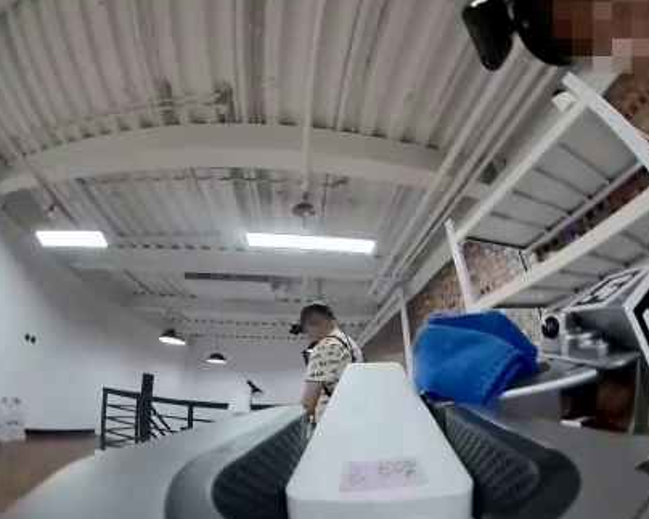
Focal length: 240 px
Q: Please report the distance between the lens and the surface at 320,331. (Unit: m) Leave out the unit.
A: 1.50
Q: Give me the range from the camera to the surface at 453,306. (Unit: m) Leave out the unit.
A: 2.26
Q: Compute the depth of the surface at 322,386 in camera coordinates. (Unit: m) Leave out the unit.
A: 1.15
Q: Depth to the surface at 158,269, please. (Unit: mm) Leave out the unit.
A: 3201
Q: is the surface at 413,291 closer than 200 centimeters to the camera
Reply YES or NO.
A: NO
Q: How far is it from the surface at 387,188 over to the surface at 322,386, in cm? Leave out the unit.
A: 191
